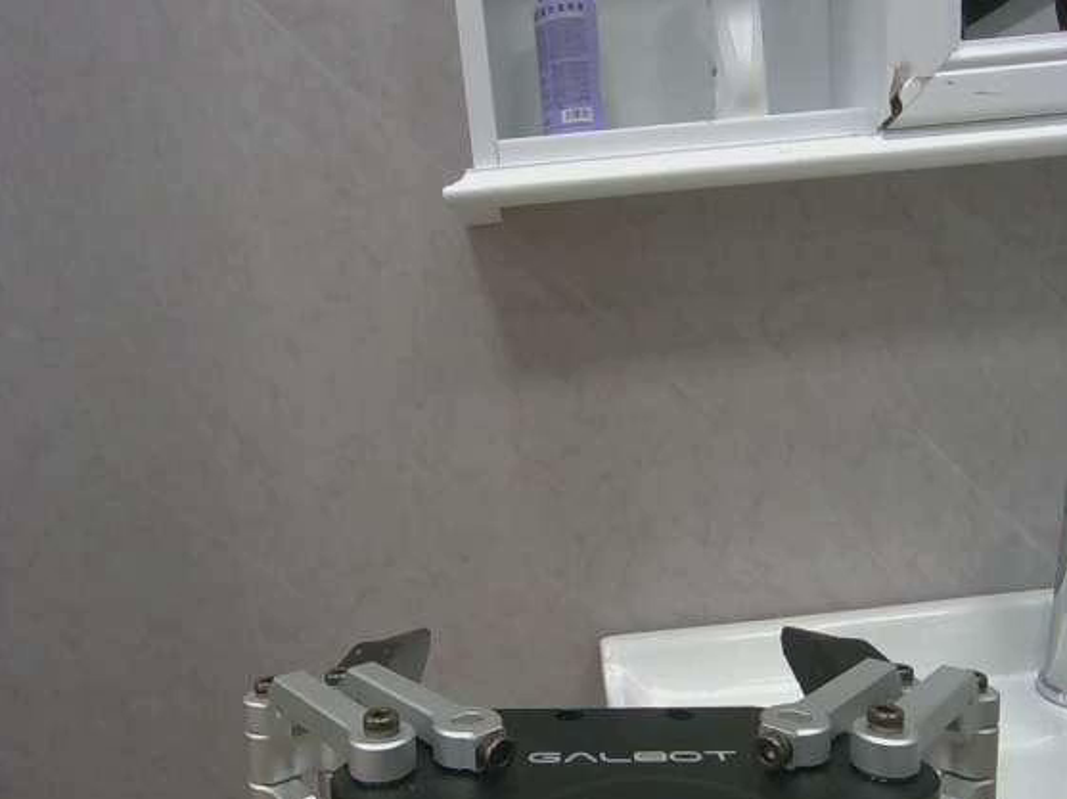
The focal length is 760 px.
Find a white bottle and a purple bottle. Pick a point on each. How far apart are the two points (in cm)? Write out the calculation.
White bottle: pixel (738, 46), depth ≈ 51.1 cm
Purple bottle: pixel (567, 60), depth ≈ 51.3 cm
Offset across the image ≈ 11.7 cm
Depth offset = 51.3 − 51.1 = 0.2 cm
Straight-line distance = √(offset across the image² + depth offset²) = √(11.7² + 0.2²) = 11.7 cm
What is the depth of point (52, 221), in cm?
60.3
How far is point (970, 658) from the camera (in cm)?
67.1
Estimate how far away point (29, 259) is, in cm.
60.8
